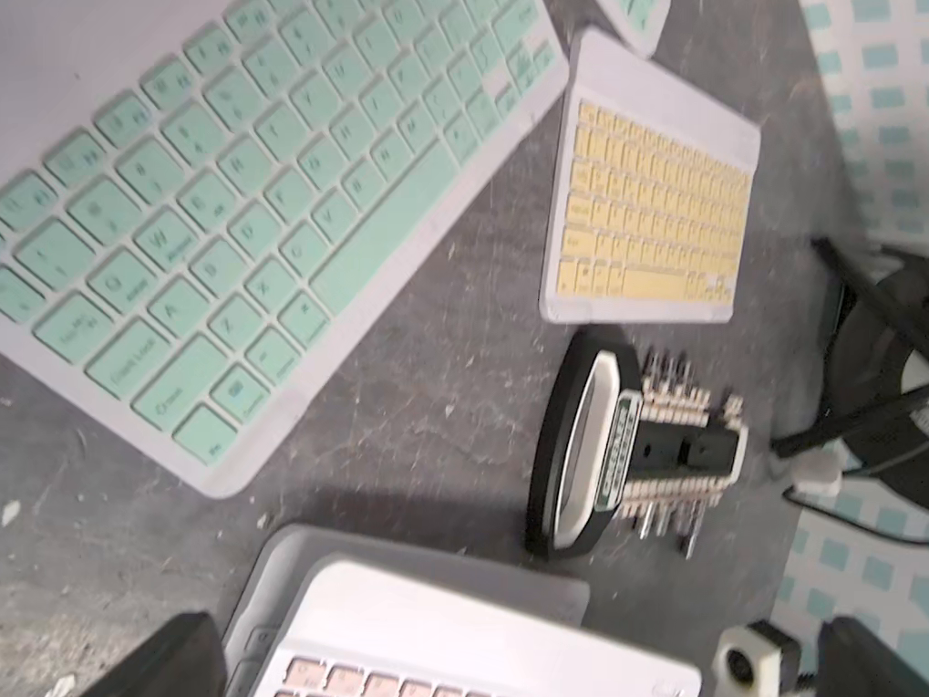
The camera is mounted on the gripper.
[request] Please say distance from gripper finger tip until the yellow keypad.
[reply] approx. 334 mm
